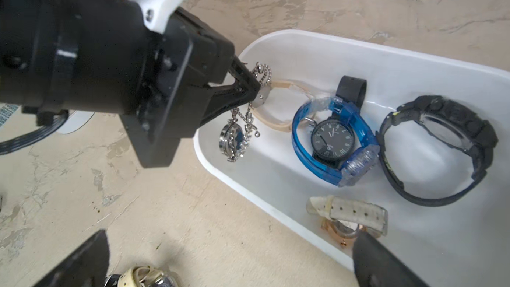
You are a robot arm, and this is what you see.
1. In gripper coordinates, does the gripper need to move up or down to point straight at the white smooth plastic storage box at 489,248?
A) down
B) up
A) down
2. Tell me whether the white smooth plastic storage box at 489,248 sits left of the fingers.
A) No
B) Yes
A) No
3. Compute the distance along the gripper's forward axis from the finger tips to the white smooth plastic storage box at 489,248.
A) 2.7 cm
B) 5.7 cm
B) 5.7 cm
